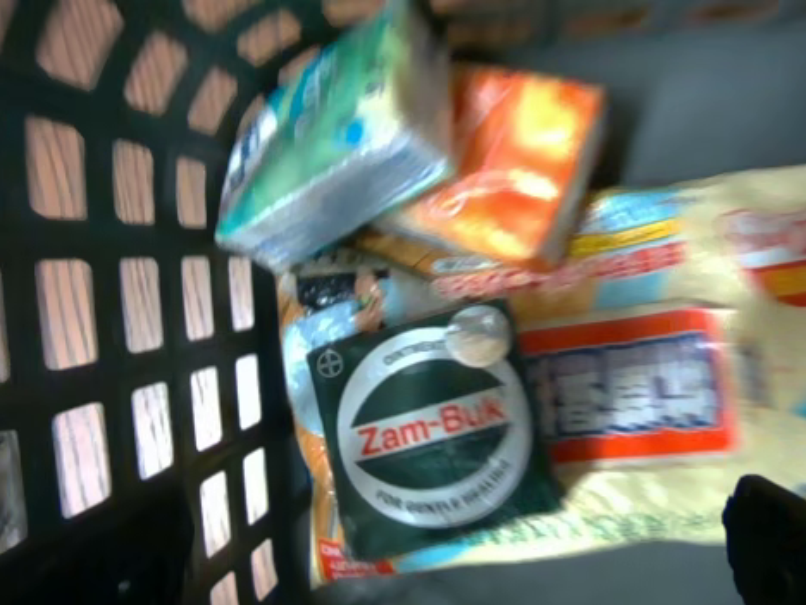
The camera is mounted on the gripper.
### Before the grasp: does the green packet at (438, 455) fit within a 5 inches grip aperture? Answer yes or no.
Yes.

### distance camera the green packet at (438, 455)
6.2 inches.

